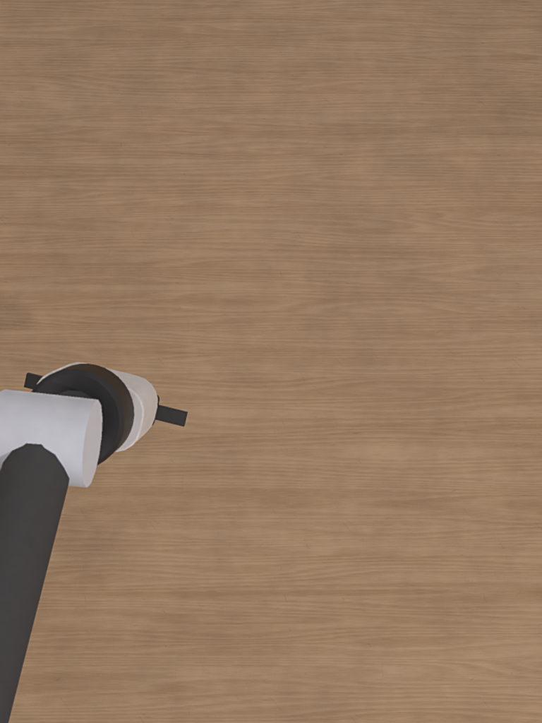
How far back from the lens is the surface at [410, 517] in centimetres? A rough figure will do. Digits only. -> 105
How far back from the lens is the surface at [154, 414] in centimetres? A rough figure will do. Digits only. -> 87
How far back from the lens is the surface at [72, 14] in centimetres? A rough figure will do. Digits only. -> 138
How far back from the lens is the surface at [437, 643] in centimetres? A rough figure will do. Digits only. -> 99
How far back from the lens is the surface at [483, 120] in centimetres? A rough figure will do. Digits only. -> 130
